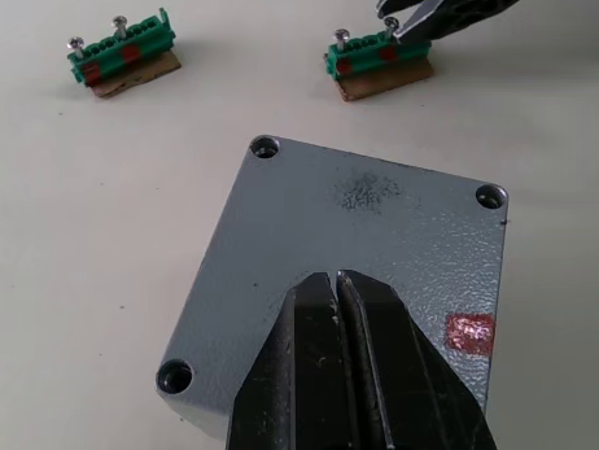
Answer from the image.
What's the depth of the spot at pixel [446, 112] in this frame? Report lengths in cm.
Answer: 22.4 cm
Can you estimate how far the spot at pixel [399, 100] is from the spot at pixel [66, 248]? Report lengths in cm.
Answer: 15.1 cm
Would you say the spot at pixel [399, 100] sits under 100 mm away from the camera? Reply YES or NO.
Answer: NO
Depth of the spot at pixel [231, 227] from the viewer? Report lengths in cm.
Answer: 12.9 cm
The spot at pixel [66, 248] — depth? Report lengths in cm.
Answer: 19.1 cm
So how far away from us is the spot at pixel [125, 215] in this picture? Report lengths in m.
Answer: 0.198 m
